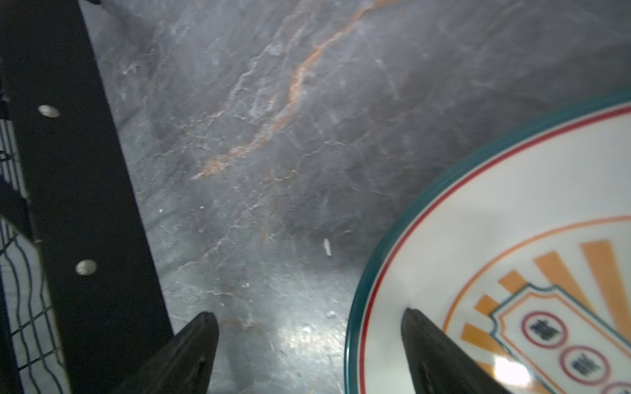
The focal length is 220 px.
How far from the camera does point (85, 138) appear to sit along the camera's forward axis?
5.68 inches

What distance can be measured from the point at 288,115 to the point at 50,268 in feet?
0.457

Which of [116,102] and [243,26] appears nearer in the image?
[243,26]

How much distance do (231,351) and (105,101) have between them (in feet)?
0.639

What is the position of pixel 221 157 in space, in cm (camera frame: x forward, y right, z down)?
(15.1, -5.9, -2.5)

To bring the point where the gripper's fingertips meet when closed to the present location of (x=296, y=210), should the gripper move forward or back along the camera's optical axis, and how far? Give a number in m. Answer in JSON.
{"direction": "forward", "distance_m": 0.035}

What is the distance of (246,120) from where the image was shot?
14.2 centimetres

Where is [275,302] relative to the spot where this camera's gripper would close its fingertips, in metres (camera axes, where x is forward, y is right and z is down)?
(0.042, -0.019, 0.011)

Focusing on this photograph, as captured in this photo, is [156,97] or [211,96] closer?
[211,96]

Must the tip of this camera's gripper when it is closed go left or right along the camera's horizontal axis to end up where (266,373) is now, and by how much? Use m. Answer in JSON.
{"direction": "left", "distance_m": 0.026}

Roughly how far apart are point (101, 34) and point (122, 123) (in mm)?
87

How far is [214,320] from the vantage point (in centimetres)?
9.3

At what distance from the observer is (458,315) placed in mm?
92

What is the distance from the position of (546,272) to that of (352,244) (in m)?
0.074

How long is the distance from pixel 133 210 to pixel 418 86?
0.185m

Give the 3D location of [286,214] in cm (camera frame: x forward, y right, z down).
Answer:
(13.2, -1.3, 1.1)

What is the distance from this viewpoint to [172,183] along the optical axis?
17.2cm

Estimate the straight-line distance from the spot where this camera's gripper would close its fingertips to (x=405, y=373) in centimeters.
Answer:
4.8

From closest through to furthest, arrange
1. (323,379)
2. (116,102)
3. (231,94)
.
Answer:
(323,379) < (231,94) < (116,102)

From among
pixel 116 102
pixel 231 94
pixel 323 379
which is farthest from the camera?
pixel 116 102

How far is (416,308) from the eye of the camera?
0.092 meters

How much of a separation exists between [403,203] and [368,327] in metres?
0.055

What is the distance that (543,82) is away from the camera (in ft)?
0.277

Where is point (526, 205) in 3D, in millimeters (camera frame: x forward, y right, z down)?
(82, 81, 3)

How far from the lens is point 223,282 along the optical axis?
153 millimetres

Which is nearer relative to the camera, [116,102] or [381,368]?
[381,368]

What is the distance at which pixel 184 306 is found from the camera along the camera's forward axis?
6.66 inches
